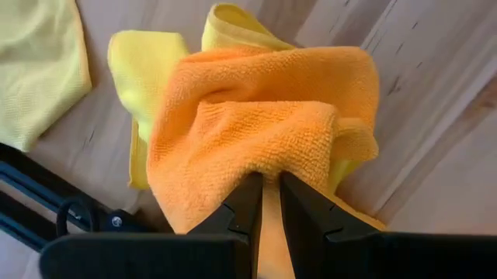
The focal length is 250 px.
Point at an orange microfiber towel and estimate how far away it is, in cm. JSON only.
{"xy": [266, 112], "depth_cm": 12.3}
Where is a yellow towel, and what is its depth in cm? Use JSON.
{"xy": [45, 82], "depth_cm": 21.7}
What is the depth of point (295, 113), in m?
0.121
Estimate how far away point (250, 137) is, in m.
0.117
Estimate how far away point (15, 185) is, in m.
0.238
